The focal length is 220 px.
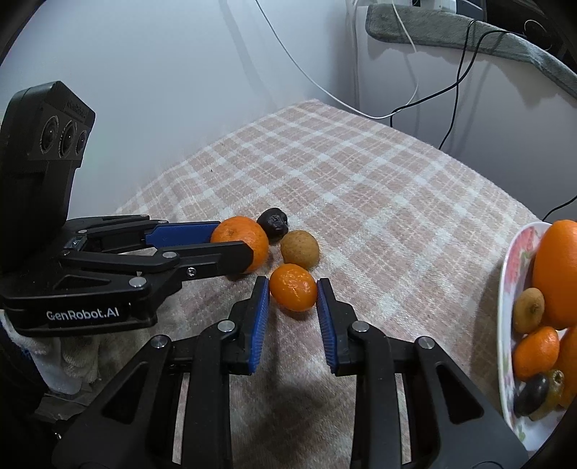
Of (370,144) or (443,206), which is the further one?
(370,144)

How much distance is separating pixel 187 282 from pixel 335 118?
11.18 inches

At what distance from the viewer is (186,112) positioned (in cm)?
26.1

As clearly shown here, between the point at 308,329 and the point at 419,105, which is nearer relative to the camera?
the point at 308,329

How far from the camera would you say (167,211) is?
217 millimetres

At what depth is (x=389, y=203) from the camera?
0.577 feet

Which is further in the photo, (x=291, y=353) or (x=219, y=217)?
(x=219, y=217)

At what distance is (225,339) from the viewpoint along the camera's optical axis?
0.071 meters

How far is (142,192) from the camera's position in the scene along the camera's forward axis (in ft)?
0.846

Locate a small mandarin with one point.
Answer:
(293,291)

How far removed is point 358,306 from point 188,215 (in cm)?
17.5

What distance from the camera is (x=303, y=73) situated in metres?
0.332

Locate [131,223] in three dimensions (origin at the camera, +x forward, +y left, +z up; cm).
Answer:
(12.9, 11.3, 0.3)

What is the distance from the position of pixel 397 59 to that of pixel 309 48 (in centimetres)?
16.8

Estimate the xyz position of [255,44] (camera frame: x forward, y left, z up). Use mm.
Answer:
(251, 54, 281)

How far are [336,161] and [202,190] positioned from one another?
0.149m

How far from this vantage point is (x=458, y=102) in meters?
0.254

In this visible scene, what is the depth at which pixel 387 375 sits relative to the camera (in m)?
0.051
